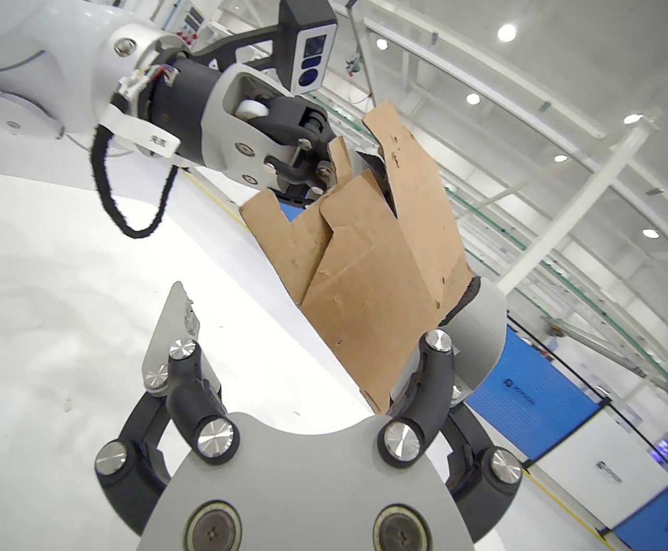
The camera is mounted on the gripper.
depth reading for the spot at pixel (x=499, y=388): 2.46m.
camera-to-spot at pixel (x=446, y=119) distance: 4.11m.
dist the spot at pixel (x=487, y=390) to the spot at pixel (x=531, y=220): 3.05m.
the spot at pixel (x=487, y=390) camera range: 2.49m.
